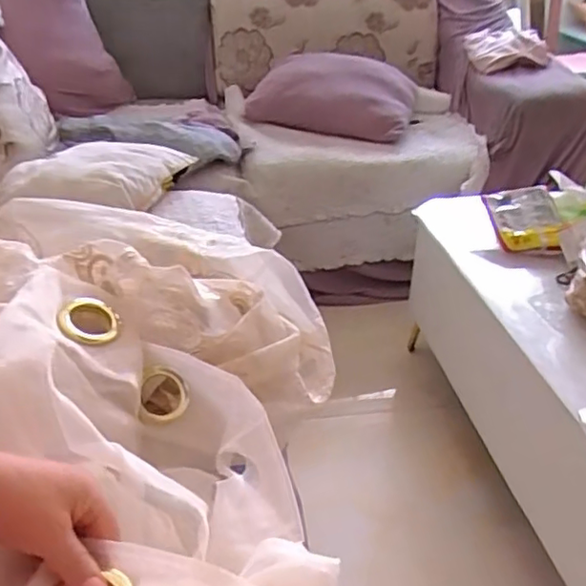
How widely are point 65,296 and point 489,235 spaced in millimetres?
914

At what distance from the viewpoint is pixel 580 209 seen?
1114 millimetres

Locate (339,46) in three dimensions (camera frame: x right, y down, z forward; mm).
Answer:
(143, -762, 1885)

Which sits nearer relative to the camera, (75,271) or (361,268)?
(75,271)

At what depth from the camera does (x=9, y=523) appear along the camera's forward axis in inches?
16.28

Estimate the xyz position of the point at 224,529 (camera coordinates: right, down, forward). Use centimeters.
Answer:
(-5.8, 20.0, 51.7)

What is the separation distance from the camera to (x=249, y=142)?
149.2 cm

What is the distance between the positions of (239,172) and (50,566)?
1.122m

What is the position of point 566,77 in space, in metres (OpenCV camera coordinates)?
(0.720, -0.567, 1.609)

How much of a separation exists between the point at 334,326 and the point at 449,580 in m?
0.648

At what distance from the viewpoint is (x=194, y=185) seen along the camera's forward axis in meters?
1.334

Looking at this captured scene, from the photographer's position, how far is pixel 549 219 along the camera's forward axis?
3.737ft

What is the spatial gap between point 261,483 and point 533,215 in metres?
0.815

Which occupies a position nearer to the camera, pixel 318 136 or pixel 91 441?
pixel 91 441

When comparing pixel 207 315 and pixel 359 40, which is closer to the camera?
pixel 207 315

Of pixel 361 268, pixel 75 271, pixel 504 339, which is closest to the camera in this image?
pixel 75 271

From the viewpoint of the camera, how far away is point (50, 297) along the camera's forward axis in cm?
62.9

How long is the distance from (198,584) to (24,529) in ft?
0.409

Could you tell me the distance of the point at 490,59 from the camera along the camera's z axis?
1691 mm

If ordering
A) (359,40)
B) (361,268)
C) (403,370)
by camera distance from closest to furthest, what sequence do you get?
1. (403,370)
2. (361,268)
3. (359,40)

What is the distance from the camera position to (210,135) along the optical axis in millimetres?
1448

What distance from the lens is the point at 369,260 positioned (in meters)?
1.604

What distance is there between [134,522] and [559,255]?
0.887 metres
